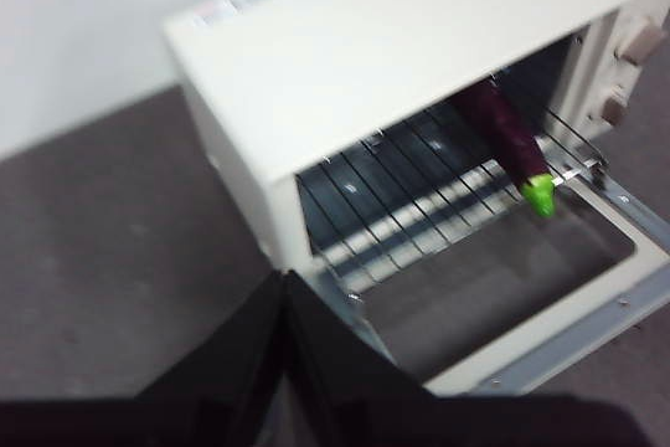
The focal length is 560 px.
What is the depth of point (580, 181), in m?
0.520
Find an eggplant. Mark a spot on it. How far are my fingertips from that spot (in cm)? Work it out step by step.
Where the fingertips would meet: at (286, 311), depth: about 12.3 cm
Eggplant: at (480, 103), depth: about 48.3 cm
Ahead = object depth - fingertip depth = 48.3 - 12.3 = 36.0 cm
Right of the fingertips: about 16.9 cm
Down from the fingertips: about -9.2 cm
Total distance = sqrt(ahead^2 + right^2 + down^2) = sqrt(36.0^2 + 16.9^2 + (-9.2)^2) = 40.8 cm
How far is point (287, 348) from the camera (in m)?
0.113
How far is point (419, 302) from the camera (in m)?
0.511
